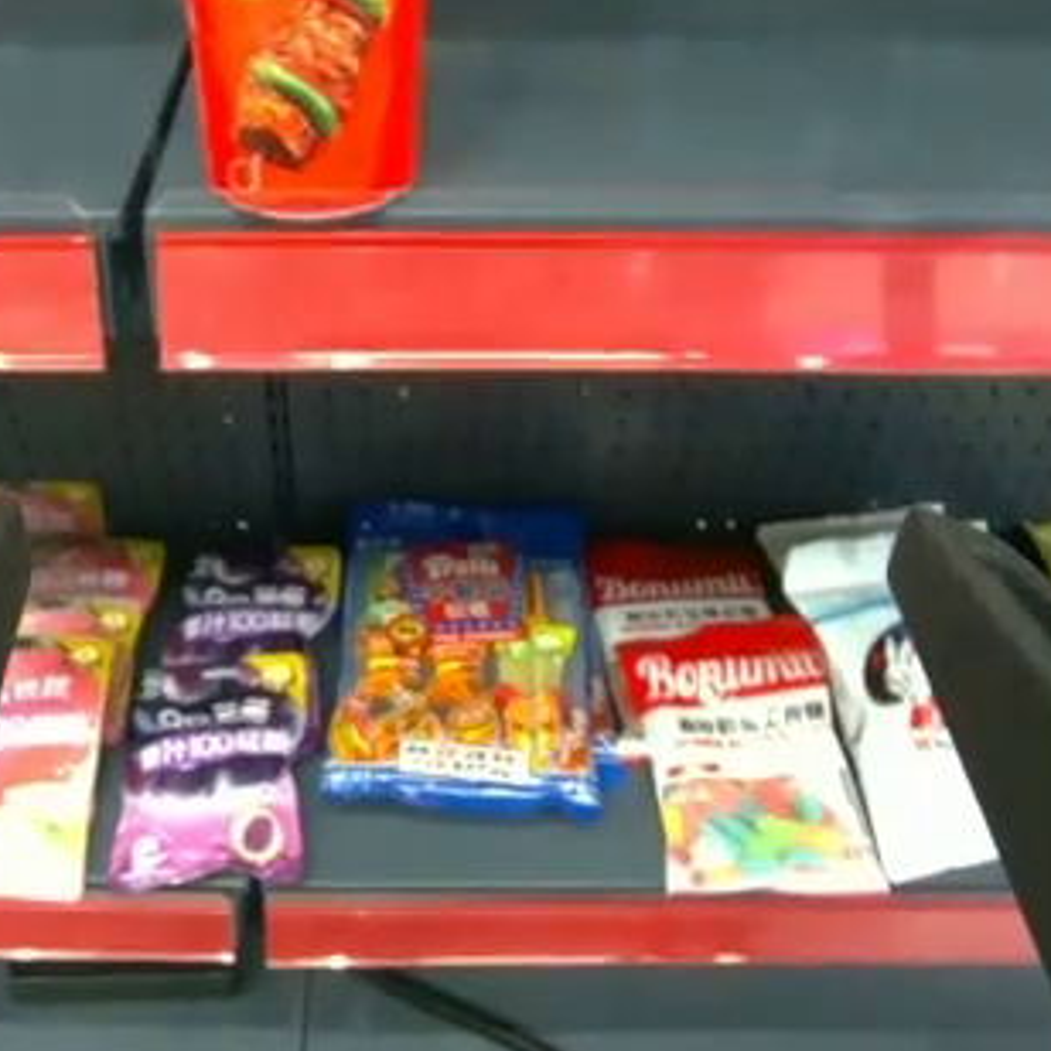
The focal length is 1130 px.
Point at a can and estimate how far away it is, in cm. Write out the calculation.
Pixel: (305, 25)
Endpoints: (199, 90), (418, 90)
Apparent size = 418 - 199 = 219 px
Actual size ≈ 6.1 cm
Distance = focal length × actual size / apparent size = 1130 × 6.1 / 219 = 31.5 cm
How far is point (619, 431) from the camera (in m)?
0.759
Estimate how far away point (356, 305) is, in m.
0.332
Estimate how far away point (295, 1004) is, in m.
0.971
